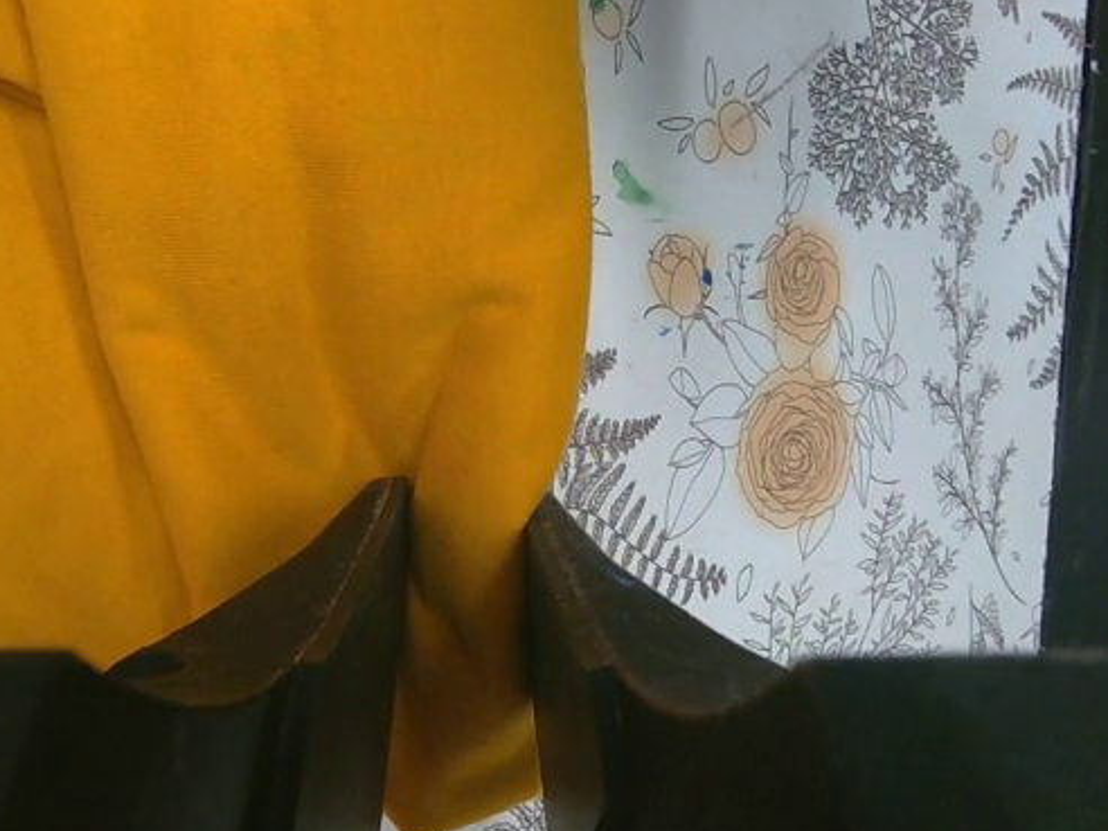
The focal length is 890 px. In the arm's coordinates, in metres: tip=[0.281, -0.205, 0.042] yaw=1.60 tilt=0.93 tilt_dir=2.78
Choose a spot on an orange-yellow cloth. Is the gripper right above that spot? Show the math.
Orange-yellow cloth: at (179, 201)
Where the gripper would land: (399, 486)
Offset right in the image ~ -0.045 m
Offset up in the image ~ 0.047 m
Image right, in the arm's axes = (cos(yaw), sin(yaw)) = (cos(1.60), sin(1.60)) = (-0.029, 1.000)
Image up, in the arm's axes = (-sin(yaw), cos(yaw)) = (-1.000, -0.029)
Move = offset right * image right + offset up * image up = -0.045 * (-0.029, 1.000) + 0.047 * (-1.000, -0.029) = (-0.046, -0.046) m
New position = tip + move = (0.281, -0.205) + (-0.046, -0.046) = (0.235, -0.251) m
Length of the move = sqrt((-0.046)**2 + (-0.046)**2) = 0.065 m
Lined up (within 0.02 m)? 0.065 >= 0.02, so no
